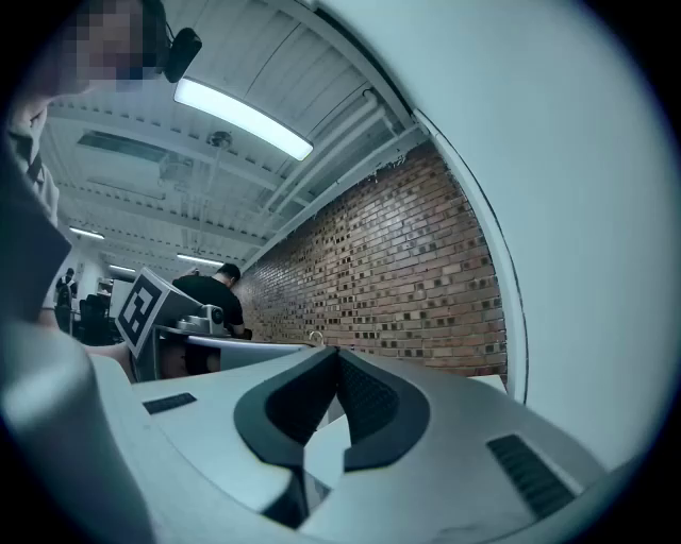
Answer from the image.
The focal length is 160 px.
pixel (397, 234) distance from lens	1.15 m
pixel (395, 279) camera range	1.10 m
farther one between pixel (325, 276) and pixel (218, 237)	pixel (218, 237)
pixel (234, 183) camera distance	1.80 m
depth at pixel (310, 224)	2.00 m
camera range to pixel (427, 196)	1.03 m
